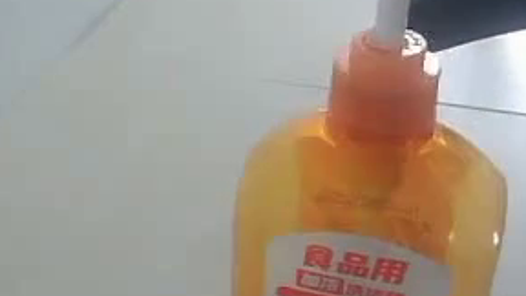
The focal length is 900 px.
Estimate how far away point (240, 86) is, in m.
0.776
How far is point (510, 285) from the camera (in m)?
0.557
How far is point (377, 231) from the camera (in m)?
0.288
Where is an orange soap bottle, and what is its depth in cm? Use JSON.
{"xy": [371, 209], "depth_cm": 28.9}
